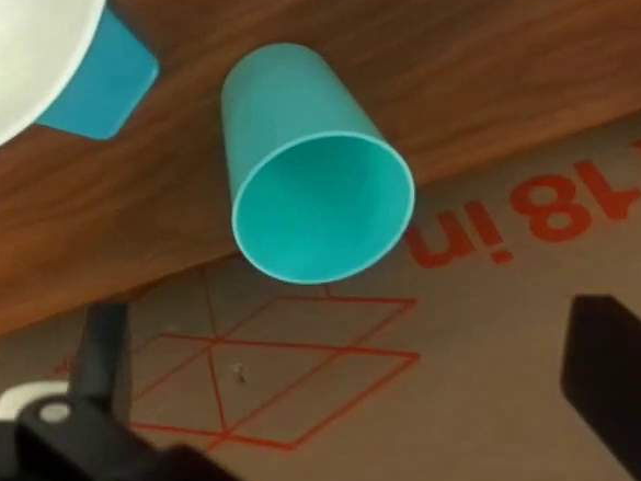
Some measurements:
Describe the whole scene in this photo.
A teal cup lies on its side with its open end toward the camera, across the edge between a brown wood-grain surface and a piece of brown cardboard printed in red. Part of a blue and white object shows in the top left corner. Dark gripper parts are visible at the lower left and right edges.
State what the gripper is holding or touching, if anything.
Nothing that can be seen.
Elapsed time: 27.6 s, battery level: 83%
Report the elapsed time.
The elapsed time is 27.6 s.
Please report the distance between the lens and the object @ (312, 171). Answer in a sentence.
The depth is 240 millimetres.
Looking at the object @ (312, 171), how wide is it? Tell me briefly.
Probably around 44 millimetres.
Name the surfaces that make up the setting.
A wood-grain surface and printed brown cardboard.
